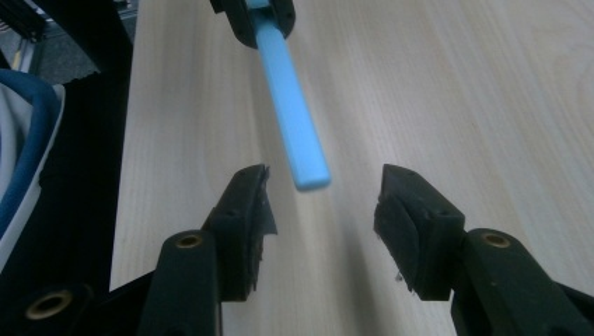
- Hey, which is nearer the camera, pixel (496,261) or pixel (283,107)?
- pixel (496,261)
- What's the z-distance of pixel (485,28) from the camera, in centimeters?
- 17.3 cm
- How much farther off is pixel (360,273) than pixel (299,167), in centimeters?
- 3.7 cm
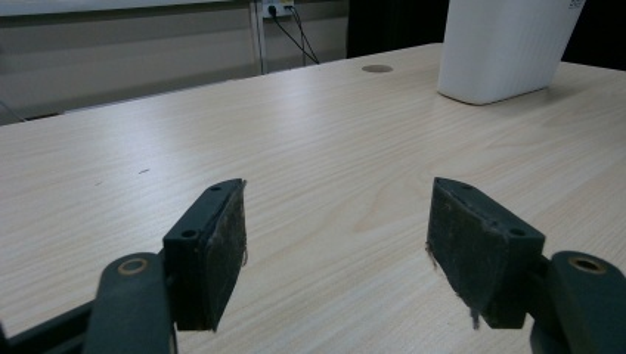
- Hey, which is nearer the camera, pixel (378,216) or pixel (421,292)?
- pixel (421,292)
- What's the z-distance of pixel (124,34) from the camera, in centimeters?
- 126.9 cm
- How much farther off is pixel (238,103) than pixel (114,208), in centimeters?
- 16.7 cm
